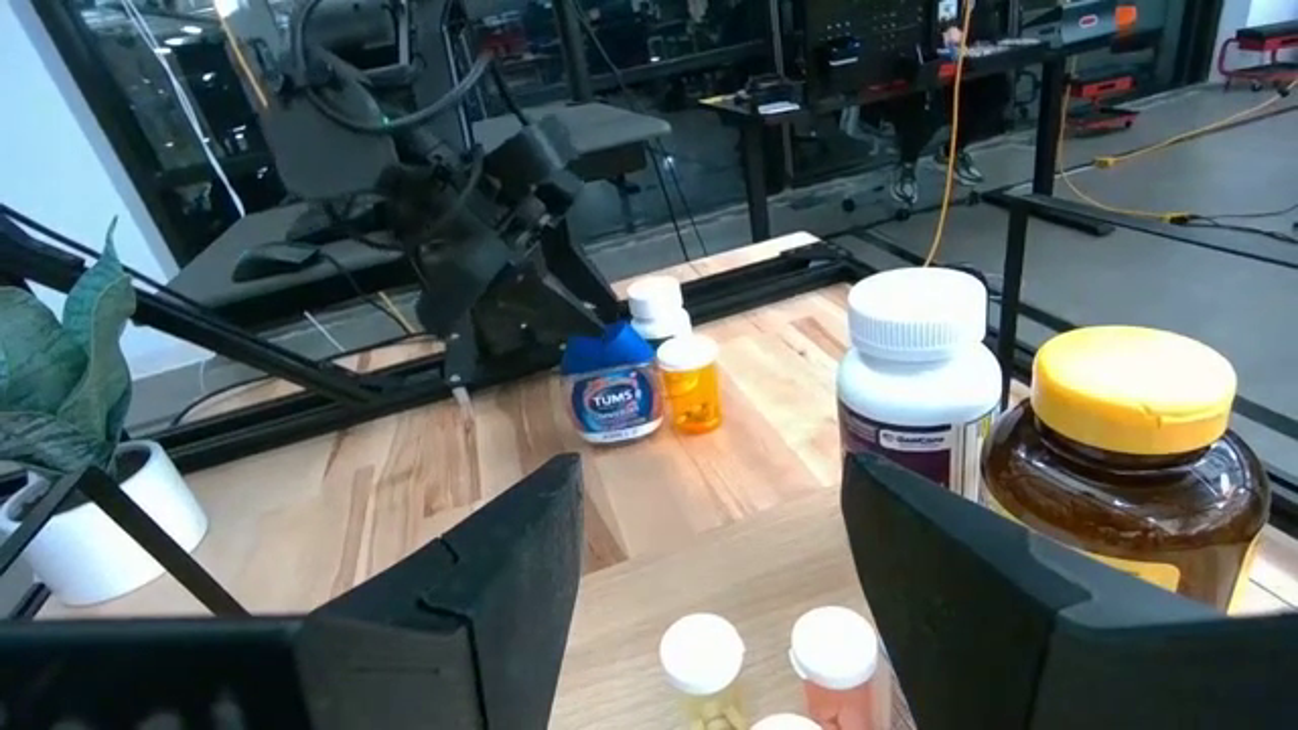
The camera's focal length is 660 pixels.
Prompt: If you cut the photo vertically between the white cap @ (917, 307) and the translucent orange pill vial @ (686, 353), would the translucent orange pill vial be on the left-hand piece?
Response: yes

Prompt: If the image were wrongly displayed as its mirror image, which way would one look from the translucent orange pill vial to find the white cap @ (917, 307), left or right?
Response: left

